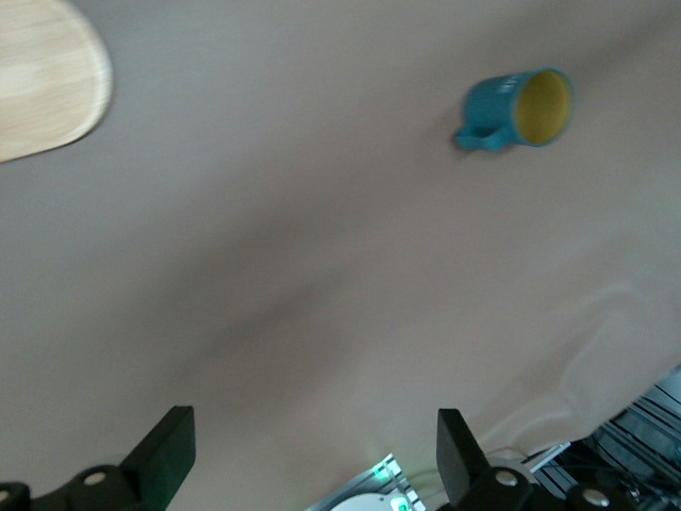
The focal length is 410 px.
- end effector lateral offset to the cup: right by 183 mm
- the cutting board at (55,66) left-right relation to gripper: left
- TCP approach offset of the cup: 296 mm
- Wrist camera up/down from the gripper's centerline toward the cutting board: up
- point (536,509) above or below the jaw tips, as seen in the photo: below
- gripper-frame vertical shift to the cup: up by 192 mm
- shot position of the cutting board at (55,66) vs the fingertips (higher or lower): higher
